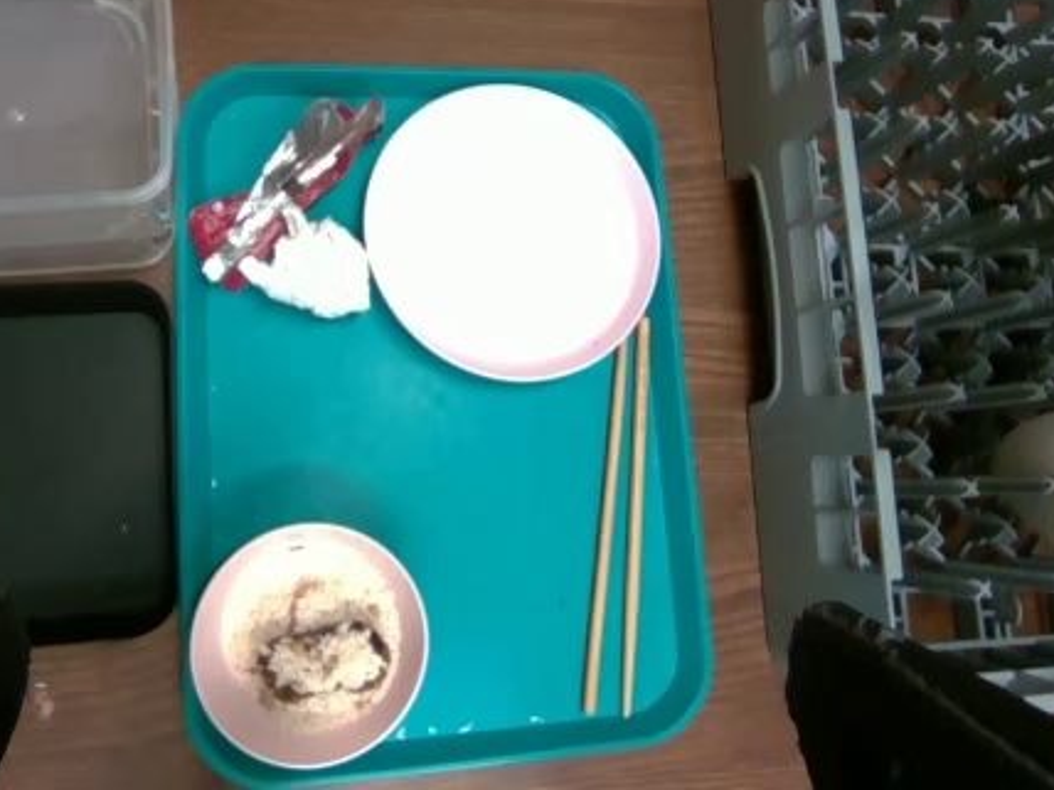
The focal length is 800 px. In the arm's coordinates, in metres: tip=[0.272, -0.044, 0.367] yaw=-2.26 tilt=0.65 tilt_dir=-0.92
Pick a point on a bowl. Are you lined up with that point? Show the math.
Bowl: pixel (296, 547)
Spot straight below the gripper: (296, 524)
Error right in the picture ≈ 0.001 m
Error up in the picture ≈ -0.012 m
Picture right, in the arm's axes = (cos(yaw), sin(yaw)) = (cos(-2.26), sin(-2.26)) = (-0.636, -0.772)
Picture up, in the arm's axes = (-sin(yaw), cos(yaw)) = (0.772, -0.636)
Move = error right * picture right + error up * picture up = 0.001 * (-0.636, -0.772) + (-0.012) * (0.772, -0.636) = (-0.010, 0.007) m
Goal = tip + move = (0.272, -0.044) + (-0.010, 0.007) = (0.262, -0.037) m
Distance to move = sqrt((-0.010)^2 + 0.007^2) = 0.012 m
Lined up (within 0.02 m)? 0.012 < 0.02, so yes
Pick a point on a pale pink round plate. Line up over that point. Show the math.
Pale pink round plate: pixel (510, 198)
Spot straight below the gripper: (296, 524)
Error right in the picture ≈ 0.127 m
Error up in the picture ≈ 0.201 m
Picture right, in the arm's axes = (cos(yaw), sin(yaw)) = (cos(-2.26), sin(-2.26)) = (-0.636, -0.772)
Picture up, in the arm's axes = (-sin(yaw), cos(yaw)) = (0.772, -0.636)
Move = error right * picture right + error up * picture up = 0.127 * (-0.636, -0.772) + 0.201 * (0.772, -0.636) = (0.074, -0.226) m
Goal = tip + move = (0.272, -0.044) + (0.074, -0.226) = (0.346, -0.270) m
Distance to move = sqrt(0.074^2 + (-0.226)^2) = 0.238 m
Lined up to begin with (within 0.02 m)? 0.238 >= 0.02, so no
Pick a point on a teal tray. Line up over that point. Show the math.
Teal tray: pixel (341, 431)
Spot straight below the gripper: (296, 524)
Error right in the picture ≈ 0.026 m
Error up in the picture ≈ 0.051 m
Picture right, in the arm's axes = (cos(yaw), sin(yaw)) = (cos(-2.26), sin(-2.26)) = (-0.636, -0.772)
Picture up, in the arm's axes = (-sin(yaw), cos(yaw)) = (0.772, -0.636)
Move = error right * picture right + error up * picture up = 0.026 * (-0.636, -0.772) + 0.051 * (0.772, -0.636) = (0.023, -0.053) m
Goal = tip + move = (0.272, -0.044) + (0.023, -0.053) = (0.295, -0.097) m
Distance to move = sqrt(0.023^2 + (-0.053)^2) = 0.058 m
Lined up to begin with (within 0.02 m)? 0.058 >= 0.02, so no
